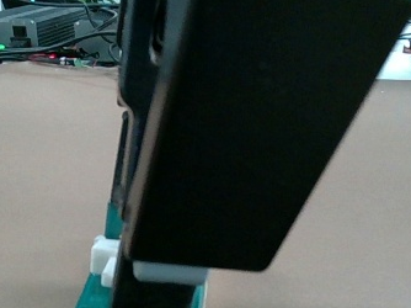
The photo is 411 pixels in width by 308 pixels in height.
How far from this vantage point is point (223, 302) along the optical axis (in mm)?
207

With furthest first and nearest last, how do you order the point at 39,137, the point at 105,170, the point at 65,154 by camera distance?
the point at 39,137, the point at 65,154, the point at 105,170

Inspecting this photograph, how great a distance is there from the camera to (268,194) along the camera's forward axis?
9.7 centimetres

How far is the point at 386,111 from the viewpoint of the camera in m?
0.487

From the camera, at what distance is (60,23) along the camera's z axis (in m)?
0.760

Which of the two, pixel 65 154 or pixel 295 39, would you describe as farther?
pixel 65 154

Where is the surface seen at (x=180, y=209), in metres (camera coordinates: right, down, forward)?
(-0.005, 0.012, 0.097)

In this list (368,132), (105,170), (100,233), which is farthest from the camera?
(368,132)

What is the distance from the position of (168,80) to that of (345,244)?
201mm

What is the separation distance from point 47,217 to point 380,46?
0.761 feet

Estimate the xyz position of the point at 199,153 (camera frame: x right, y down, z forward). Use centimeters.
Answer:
(-0.1, 0.0, 9.0)

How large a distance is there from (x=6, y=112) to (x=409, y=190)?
358mm

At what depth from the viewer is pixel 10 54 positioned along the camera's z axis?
652 mm

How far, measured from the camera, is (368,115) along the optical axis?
47.8 cm

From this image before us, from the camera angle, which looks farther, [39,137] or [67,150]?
[39,137]

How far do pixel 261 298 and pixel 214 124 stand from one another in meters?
0.144

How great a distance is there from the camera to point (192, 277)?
4.58 inches

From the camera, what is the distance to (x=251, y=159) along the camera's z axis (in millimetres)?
92

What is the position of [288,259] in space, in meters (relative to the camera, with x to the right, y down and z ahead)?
(0.042, 0.053, 0.242)

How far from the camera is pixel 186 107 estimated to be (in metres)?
0.085

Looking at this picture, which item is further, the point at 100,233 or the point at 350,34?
the point at 100,233

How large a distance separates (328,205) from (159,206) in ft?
0.728

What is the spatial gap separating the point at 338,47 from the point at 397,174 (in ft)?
0.952
